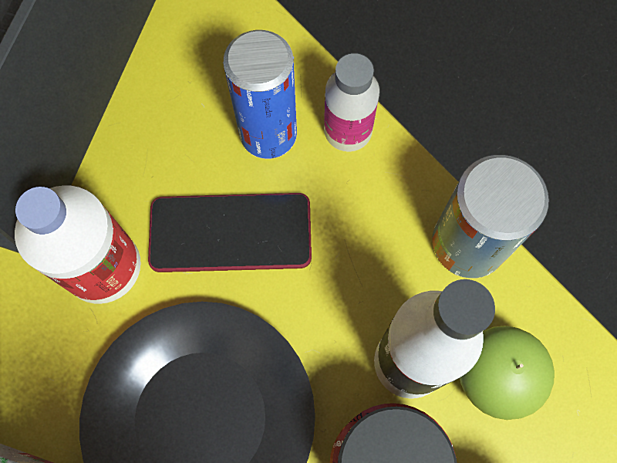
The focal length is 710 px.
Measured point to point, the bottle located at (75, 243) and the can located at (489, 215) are 12 inches apart.
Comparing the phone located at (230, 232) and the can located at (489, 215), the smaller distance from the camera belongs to the can.
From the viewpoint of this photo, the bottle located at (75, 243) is 20 inches away.
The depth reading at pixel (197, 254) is 24 inches.
